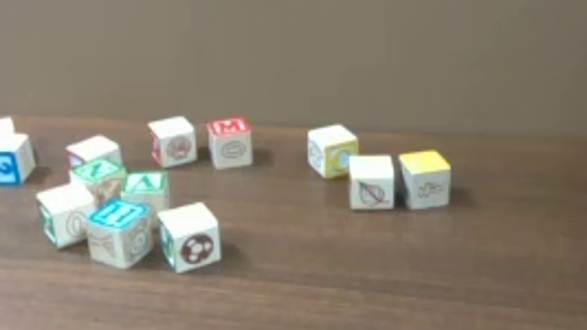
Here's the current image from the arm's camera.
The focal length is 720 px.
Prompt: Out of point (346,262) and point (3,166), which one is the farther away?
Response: point (3,166)

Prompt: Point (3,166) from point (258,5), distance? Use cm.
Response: 24.4

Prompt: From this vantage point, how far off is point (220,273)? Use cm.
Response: 44.8

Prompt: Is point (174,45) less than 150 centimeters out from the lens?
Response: Yes.

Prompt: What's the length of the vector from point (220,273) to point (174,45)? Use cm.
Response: 26.4

